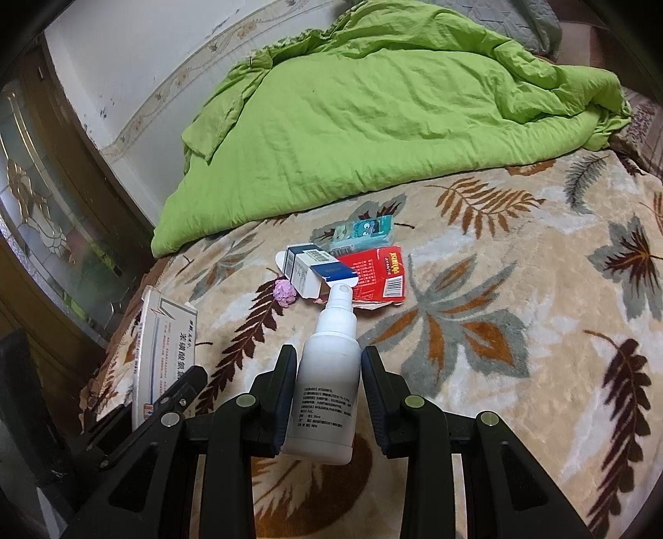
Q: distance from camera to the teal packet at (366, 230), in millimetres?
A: ~299 mm
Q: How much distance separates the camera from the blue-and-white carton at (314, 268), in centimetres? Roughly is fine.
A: ~24 cm
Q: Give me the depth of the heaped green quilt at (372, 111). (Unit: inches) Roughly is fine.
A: ~15 in
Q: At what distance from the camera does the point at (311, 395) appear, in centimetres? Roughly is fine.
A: ~11 cm
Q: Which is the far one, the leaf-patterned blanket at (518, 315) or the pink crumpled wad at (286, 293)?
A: The pink crumpled wad
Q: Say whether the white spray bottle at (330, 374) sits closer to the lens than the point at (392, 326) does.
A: Yes
